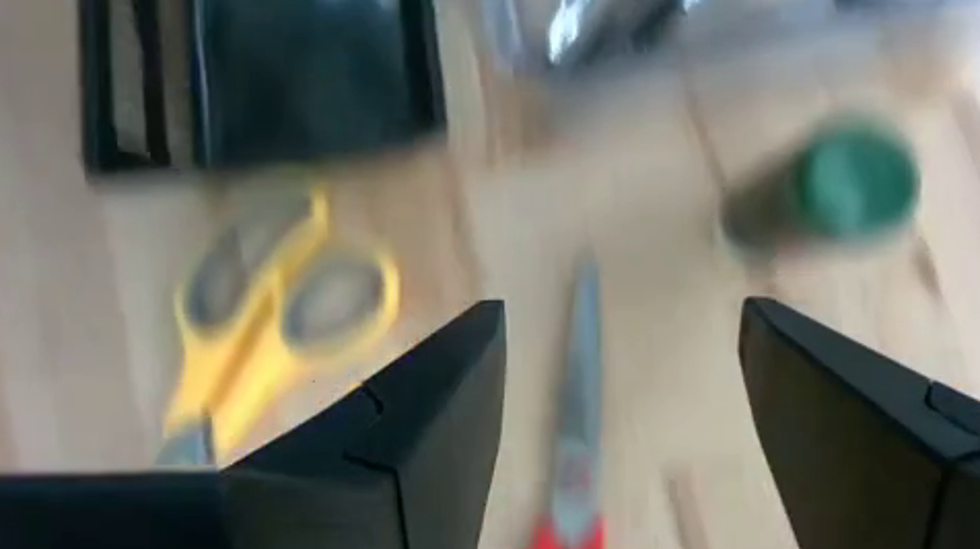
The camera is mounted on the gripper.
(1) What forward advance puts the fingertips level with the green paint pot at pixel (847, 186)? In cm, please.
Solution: 6.7 cm
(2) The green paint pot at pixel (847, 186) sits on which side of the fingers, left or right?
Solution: Right
